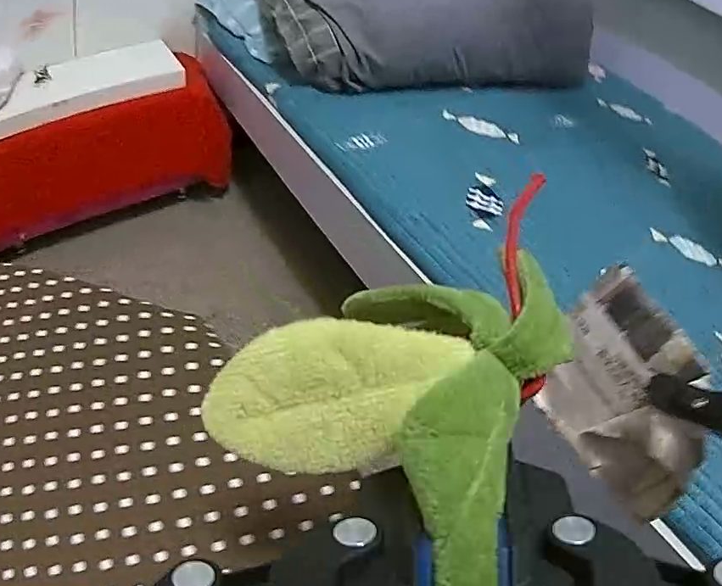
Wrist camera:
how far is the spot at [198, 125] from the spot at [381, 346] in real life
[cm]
Roughly 130.1 centimeters
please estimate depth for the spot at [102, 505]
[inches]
Roughly 7.0 inches
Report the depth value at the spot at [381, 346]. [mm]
Roughly 105 millimeters
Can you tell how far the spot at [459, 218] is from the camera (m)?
Roughly 0.799 meters
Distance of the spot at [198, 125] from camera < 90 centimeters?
No
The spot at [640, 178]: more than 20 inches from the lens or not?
Yes
